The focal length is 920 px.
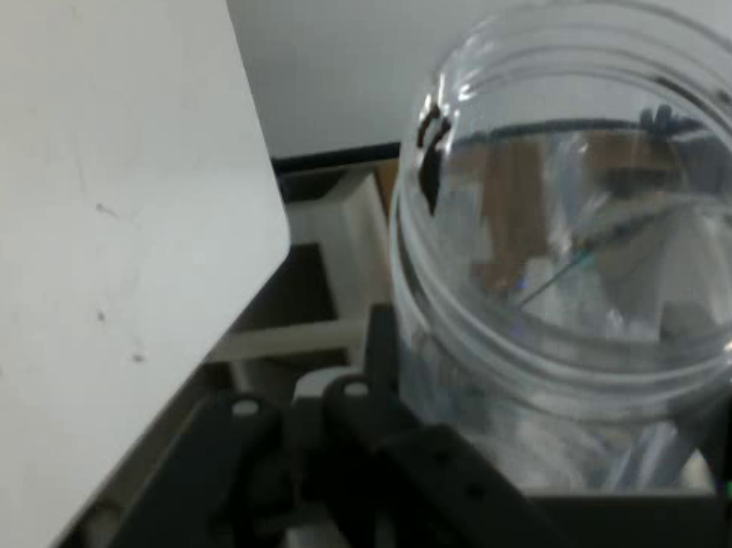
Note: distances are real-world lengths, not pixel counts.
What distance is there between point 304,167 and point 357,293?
1.170 feet

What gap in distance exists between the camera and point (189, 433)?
13.3 cm

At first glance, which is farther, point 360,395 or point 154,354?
point 154,354

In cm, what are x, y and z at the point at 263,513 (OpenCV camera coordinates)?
(-1.5, 3.5, 13.7)

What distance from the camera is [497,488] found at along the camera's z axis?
10.8cm

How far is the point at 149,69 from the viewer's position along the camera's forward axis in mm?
681

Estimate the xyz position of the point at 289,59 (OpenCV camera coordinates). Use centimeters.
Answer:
(-8.8, -24.5, 104.4)

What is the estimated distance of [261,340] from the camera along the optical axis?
4.470 feet

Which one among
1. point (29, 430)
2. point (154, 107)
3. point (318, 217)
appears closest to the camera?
point (29, 430)

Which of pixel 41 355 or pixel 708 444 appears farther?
pixel 41 355

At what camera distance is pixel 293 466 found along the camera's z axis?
0.456 ft

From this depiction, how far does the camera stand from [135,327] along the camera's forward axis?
25.01 inches

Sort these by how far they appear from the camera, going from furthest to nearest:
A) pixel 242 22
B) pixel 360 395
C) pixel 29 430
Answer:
pixel 242 22
pixel 29 430
pixel 360 395

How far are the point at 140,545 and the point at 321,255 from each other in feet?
4.096

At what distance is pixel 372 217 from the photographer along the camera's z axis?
4.562 ft

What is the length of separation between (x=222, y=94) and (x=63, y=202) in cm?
24.5

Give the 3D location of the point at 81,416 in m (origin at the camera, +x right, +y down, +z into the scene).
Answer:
(-0.174, 0.087, 0.573)

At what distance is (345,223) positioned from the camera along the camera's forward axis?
130.5 centimetres

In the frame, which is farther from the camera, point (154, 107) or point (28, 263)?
point (154, 107)

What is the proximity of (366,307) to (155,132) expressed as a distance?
0.707 meters

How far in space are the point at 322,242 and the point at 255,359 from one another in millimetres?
224

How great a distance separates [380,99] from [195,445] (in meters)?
0.945

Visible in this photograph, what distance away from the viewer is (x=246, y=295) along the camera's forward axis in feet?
2.597
